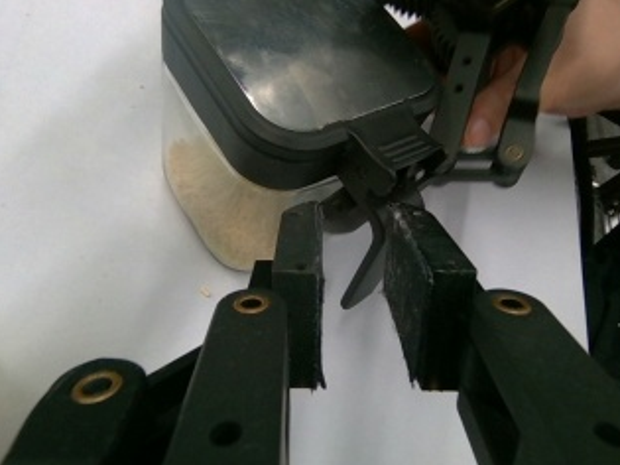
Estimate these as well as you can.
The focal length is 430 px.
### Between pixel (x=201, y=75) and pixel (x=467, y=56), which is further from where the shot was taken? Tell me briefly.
As for pixel (x=467, y=56) and pixel (x=201, y=75), the farther away is pixel (x=467, y=56).

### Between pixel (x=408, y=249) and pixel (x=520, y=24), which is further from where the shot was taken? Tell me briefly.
As for pixel (x=520, y=24) and pixel (x=408, y=249), the farther away is pixel (x=520, y=24).

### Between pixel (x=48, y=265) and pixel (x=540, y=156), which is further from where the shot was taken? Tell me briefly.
As for pixel (x=540, y=156) and pixel (x=48, y=265), the farther away is pixel (x=540, y=156).

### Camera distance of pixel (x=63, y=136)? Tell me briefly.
Pixel (x=63, y=136) lies at roughly 7.4 in from the camera.

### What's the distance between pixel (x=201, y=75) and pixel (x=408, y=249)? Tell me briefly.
The estimated distance from pixel (x=408, y=249) to pixel (x=201, y=75) is 2.9 in.

